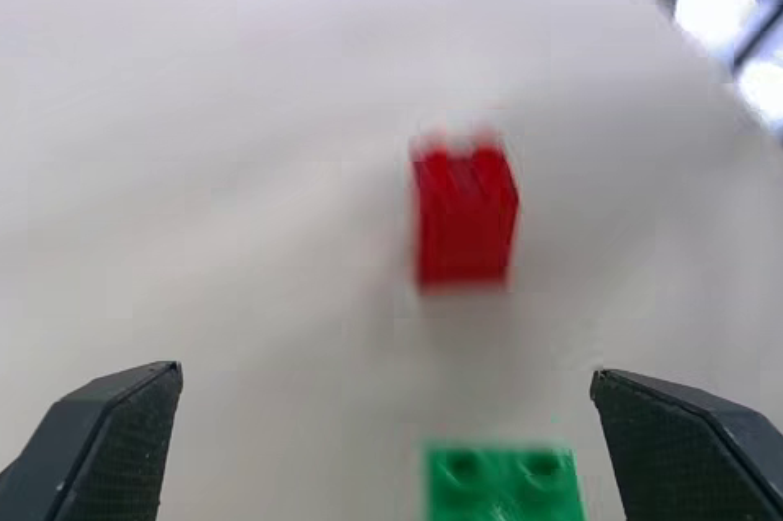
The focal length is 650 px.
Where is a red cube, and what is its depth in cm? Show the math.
Location: (466, 193)
Edge pixels: (464, 153), (468, 285)
Span in the image = √((468 − 464)² + (285 − 153)²) = 132 px
Real span ≈ 4.4 cm
Distance = focal length × real span / span in the image = 650 × 4.4 / 132 = 21.7 cm
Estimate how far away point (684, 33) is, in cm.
32.5
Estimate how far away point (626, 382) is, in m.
0.095
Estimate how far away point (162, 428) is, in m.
0.095
